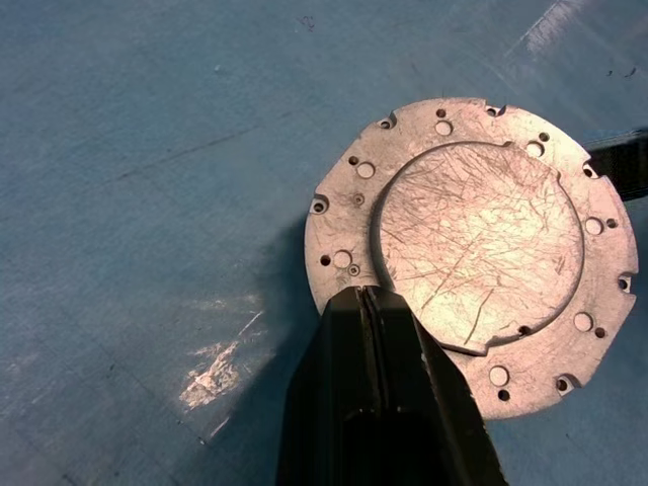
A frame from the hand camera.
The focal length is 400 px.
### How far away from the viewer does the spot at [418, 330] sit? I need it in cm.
8 centimetres

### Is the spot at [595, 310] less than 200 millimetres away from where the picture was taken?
yes

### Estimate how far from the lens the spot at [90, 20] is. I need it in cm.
15 centimetres

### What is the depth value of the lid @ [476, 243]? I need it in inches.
4 inches

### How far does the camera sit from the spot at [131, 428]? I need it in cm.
11 centimetres

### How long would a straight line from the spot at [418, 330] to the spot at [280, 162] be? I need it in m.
0.10 metres

